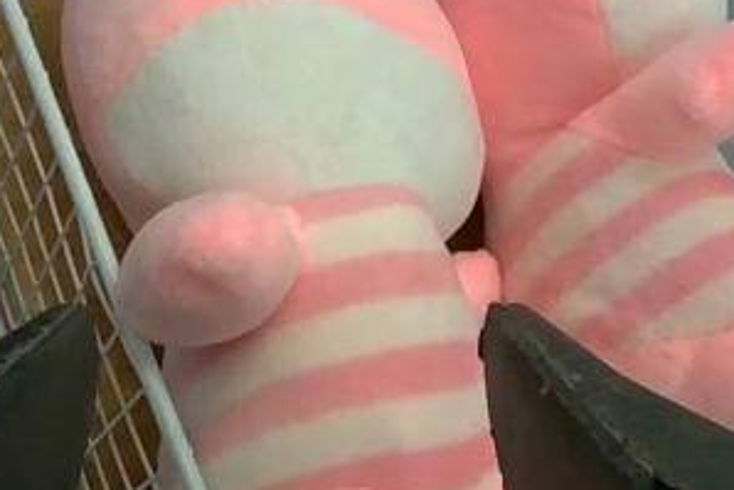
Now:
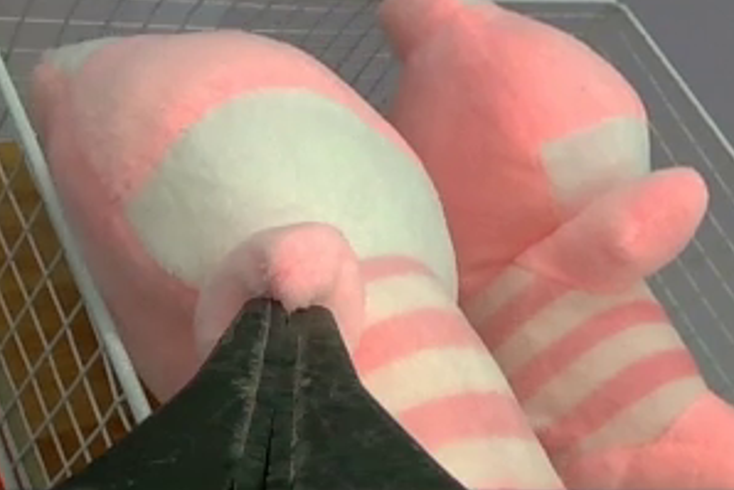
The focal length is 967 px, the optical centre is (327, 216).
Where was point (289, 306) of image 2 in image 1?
moved
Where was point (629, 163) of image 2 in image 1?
[705, 8]
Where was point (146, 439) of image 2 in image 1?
on the gripper
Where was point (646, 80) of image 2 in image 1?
out of view
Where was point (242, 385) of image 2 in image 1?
on the gripper
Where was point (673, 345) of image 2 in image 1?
out of view
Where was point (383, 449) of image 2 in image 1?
on the gripper
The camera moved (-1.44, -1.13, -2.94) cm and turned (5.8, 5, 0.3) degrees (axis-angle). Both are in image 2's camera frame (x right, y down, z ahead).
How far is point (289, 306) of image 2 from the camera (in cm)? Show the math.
Same point in image 1: it moved, so can't triangulate
Depth by eye ≈ 14.1 cm
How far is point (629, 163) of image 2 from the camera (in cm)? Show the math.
Same point in image 1: (705, 8)
Lens distortion: small
Without the rotation = (705, 8) rotated by (-5.8, -5, -0.3) degrees = (605, 111)
Shift in y = 111 − 163 = -52 px
Pixels from centre = 111 − 216 = -105 px
Depth = (focal length × move down − pixels from centre × move ahead) ÷ shift = (967 × (-1.13) − (-105) × (-2.94)) ÷ (-52) = (-1092.71 − 308.7) ÷ (-52) = -1401.41 ÷ (-52) = 27.0 cm
